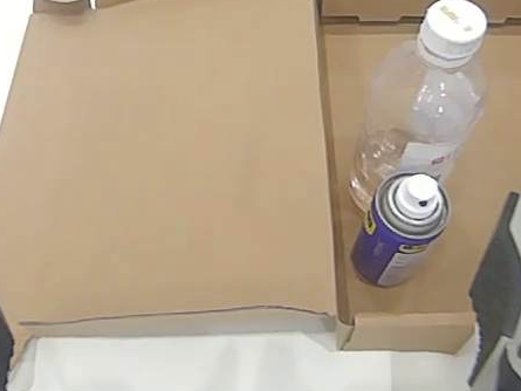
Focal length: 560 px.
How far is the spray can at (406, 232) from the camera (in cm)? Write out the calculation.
Real span ~ 3.9 cm
Edge pixels: (367, 212), (429, 245)
Span in the image = sqrt((429 - 367)**2 + (245 - 212)**2) = 70 px
Depth = focal length * real span / span in the image = 560 * 3.9 / 70 = 31.2 cm
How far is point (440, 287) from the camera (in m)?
0.395
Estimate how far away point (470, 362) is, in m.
0.371
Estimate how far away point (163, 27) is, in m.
0.487
